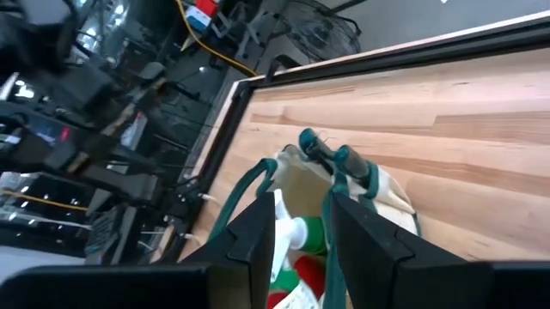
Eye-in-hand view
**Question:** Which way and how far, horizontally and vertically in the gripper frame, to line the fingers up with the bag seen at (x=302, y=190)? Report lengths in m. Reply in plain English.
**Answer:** In gripper coordinates, pointing the fingers straight at the bag seen at (x=302, y=190) calls for a shift of 0.011 m right and 0.071 m down.

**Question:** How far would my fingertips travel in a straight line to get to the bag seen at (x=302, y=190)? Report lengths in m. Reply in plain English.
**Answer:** Measured at the fingertips, my distance to the bag seen at (x=302, y=190) is 0.160 m.

